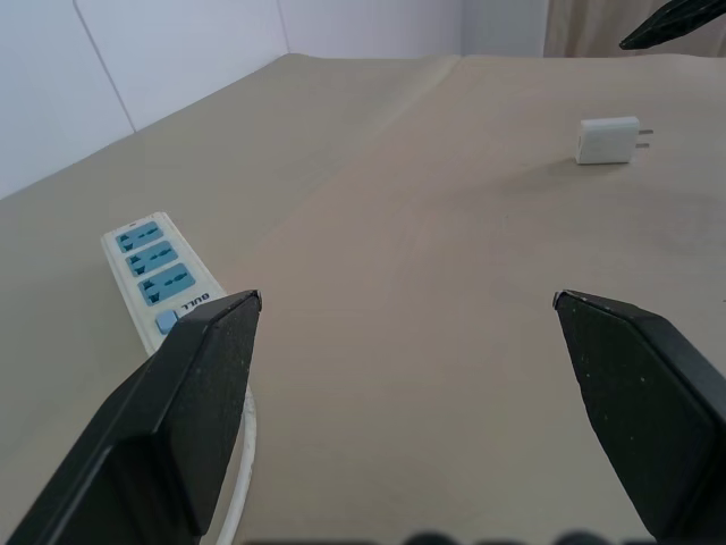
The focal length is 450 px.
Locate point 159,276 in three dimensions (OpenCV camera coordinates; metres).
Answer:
(-0.128, 0.002, 0.281)

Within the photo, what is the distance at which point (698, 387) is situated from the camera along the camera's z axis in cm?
6.2

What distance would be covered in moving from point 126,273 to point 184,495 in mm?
260

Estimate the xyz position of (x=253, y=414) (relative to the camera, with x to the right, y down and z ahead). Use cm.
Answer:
(-5.9, 7.6, 24.0)

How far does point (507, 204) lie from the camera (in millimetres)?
374

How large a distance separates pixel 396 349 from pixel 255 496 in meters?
0.110

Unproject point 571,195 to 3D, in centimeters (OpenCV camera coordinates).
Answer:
(17.3, -6.5, 37.1)

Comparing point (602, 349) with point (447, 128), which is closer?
point (602, 349)

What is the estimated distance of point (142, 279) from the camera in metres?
0.281

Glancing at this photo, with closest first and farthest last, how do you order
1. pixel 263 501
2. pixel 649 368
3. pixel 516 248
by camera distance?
1. pixel 649 368
2. pixel 263 501
3. pixel 516 248

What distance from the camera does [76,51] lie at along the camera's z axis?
1.757 ft

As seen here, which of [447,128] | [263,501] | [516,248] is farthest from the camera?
[447,128]

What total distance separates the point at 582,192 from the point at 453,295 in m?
0.166

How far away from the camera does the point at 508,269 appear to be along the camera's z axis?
0.311m

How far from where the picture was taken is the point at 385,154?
0.478 meters

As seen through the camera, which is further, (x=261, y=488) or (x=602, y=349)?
(x=261, y=488)

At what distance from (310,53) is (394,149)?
518mm

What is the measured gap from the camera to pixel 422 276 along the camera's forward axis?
1.038 feet

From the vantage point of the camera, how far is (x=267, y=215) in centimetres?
40.6

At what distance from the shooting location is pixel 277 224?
39.2 cm

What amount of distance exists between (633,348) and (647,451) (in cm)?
1.6

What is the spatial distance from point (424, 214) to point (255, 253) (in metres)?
0.144

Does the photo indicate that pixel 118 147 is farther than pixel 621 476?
Yes
